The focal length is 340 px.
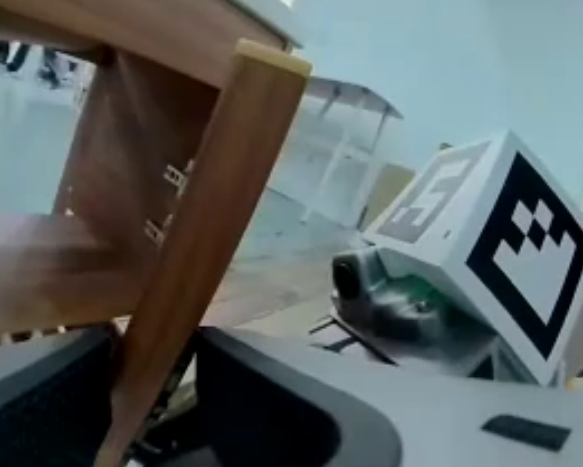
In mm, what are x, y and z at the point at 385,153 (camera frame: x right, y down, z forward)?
(619, -495, 2258)

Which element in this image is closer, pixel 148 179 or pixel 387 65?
pixel 148 179

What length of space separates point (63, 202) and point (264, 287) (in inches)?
28.72

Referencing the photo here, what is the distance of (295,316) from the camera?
41.25 inches

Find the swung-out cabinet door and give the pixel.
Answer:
[202,213]

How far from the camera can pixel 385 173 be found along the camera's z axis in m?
2.290

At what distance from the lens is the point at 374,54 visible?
2.300 m

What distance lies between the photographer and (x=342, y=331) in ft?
0.605

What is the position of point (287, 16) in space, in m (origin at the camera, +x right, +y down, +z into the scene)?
(0.009, -0.197, 0.282)

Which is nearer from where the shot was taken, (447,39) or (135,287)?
(135,287)

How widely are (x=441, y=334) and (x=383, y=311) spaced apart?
2.8 cm

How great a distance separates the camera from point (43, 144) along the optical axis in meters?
1.235

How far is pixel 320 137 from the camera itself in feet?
7.818

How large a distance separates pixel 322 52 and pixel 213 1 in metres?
2.561

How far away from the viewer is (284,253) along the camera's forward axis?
4.898ft

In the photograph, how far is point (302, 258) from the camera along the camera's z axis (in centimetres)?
153.0

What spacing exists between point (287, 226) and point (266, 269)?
2.024 feet

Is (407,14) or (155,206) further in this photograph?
(407,14)
